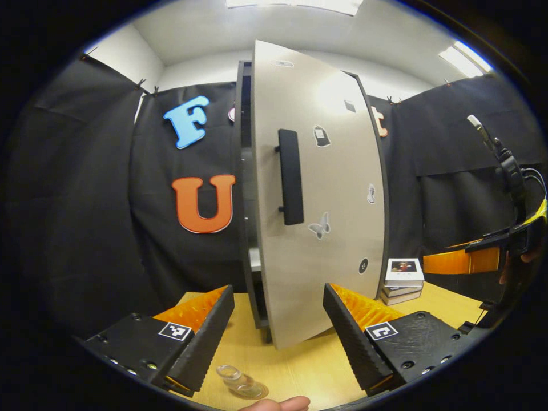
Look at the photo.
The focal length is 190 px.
> How far is pixel (161,156) from where the picture was taken?
a. 0.80 meters
b. 2.86 meters
c. 5.41 meters
d. 1.51 meters
a
> If I'm looking through this camera, how far away is pixel (218,182)?
a. 2.54 meters
b. 1.45 meters
c. 4.46 meters
d. 0.83 meters
d
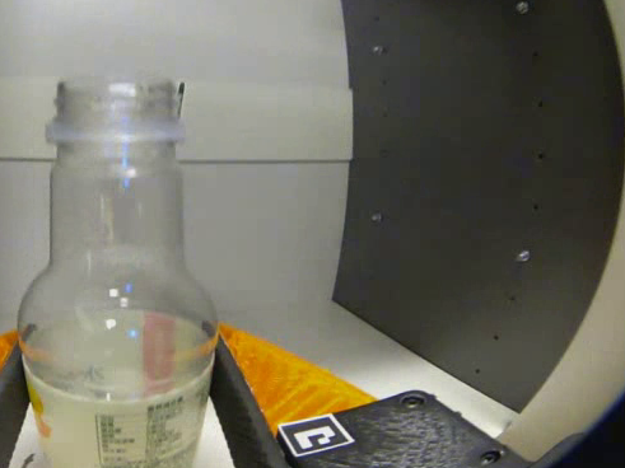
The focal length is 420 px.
> How far is pixel (149,304) from where the picture was taken?
a. 0.48 meters
b. 0.16 meters
c. 0.28 meters
d. 0.10 meters
d
> If I'm looking through this camera, how far away is pixel (392,43)?
a. 0.20 meters
b. 0.30 meters
b
